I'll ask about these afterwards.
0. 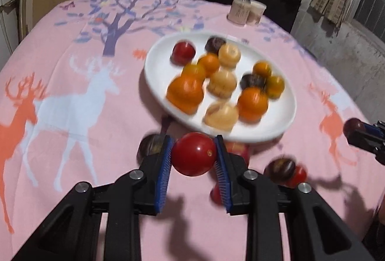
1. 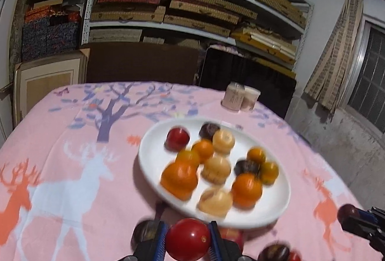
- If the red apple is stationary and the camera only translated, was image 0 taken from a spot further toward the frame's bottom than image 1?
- Yes
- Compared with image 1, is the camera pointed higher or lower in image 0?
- Lower
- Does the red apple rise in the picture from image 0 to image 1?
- No
